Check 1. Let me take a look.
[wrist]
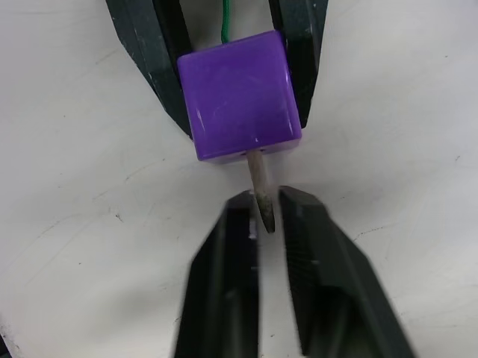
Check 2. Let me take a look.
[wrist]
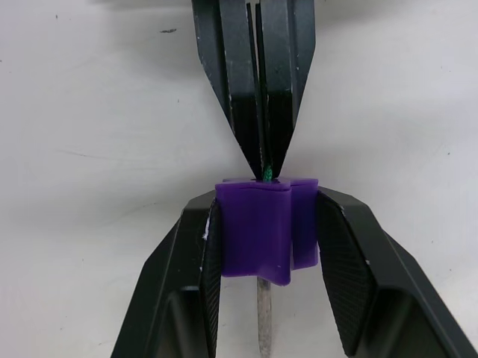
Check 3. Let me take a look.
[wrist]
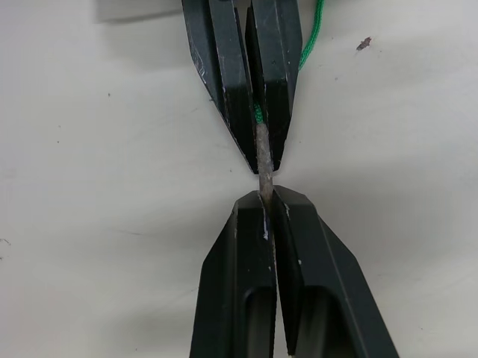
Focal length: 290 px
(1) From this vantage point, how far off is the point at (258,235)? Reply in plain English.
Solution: The camera sees the point at (258,235) at a depth of 6.6 centimetres.
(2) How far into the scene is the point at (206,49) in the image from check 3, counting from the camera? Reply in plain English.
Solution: The picture puts the point at (206,49) in the image from check 3 at a depth of 7.9 centimetres.
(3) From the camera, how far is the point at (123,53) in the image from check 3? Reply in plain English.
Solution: The estimated depth of the point at (123,53) in the image from check 3 from the camera is 10.5 centimetres.
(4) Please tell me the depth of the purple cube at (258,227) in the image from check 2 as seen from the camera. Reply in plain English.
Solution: In camera coordinates, the purple cube at (258,227) in the image from check 2 has a depth of 8.5 centimetres.
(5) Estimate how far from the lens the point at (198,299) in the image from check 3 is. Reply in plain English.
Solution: The point at (198,299) in the image from check 3 is at a depth of 6.2 centimetres.
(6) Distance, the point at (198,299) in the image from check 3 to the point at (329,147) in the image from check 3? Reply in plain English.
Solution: The point at (329,147) in the image from check 3 lies at a distance from the point at (198,299) in the image from check 3 of about 6.7 centimetres.
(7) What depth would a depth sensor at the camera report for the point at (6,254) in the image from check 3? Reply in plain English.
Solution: The point at (6,254) in the image from check 3 lies at roughly 10.8 centimetres from the camera.
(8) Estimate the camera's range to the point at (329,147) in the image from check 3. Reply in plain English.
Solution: Measured from the camera, the point at (329,147) in the image from check 3 is 10.1 centimetres away.
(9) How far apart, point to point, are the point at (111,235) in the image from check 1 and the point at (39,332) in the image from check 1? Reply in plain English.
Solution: The actual distance between the point at (111,235) in the image from check 1 and the point at (39,332) in the image from check 1 is close to 4.3 centimetres.
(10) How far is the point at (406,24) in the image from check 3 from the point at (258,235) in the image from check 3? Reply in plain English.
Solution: The real-world distance between the point at (406,24) in the image from check 3 and the point at (258,235) in the image from check 3 is approximately 9.6 centimetres.
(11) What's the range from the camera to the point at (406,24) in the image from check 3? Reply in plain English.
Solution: The estimated depth of the point at (406,24) in the image from check 3 from the camera is 10.4 centimetres.
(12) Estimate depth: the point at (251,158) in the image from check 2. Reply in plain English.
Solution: The estimated depth of the point at (251,158) in the image from check 2 from the camera is 9.0 centimetres.
